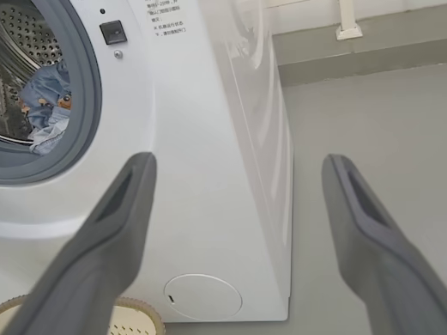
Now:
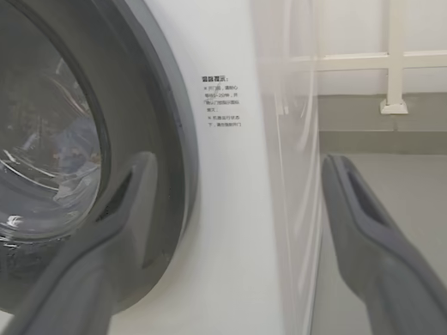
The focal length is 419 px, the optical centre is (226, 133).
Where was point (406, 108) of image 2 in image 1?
[360, 31]
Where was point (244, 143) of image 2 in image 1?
[192, 49]
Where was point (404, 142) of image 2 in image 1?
[362, 63]
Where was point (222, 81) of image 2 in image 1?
out of view
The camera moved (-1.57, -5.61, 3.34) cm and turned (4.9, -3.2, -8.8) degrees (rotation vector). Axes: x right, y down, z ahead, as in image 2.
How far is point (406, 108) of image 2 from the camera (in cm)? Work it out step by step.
Match in image 1: (360, 31)
Lens distortion: small
Without the rotation = (360, 31) rotated by (-4.9, 3.2, 8.8) degrees = (395, 90)
Shift in y = 90 - 108 = -18 px
Pixels from centre = 90 - 133 = -43 px
Depth = (focal length * move down - pixels from centre * move ahead) / shift = (419 * (-5.61) - (-43) * 3.34) / (-18) = (-2350.59 - (-143.62)) / (-18) = -2206.97 / (-18) = 122.6 cm
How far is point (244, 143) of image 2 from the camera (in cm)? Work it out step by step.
Match in image 1: (192, 49)
Lens distortion: small
Without the rotation = (192, 49) rotated by (-4.9, 3.2, 8.8) degrees = (226, 83)
Shift in y = 83 - 143 = -60 px
Pixels from centre = 83 - 133 = -50 px
Depth = (focal length * move down - pixels from centre * move ahead) / shift = (419 * (-5.61) - (-50) * 3.34) / (-60) = (-2350.59 - (-167)) / (-60) = -2183.59 / (-60) = 36.4 cm
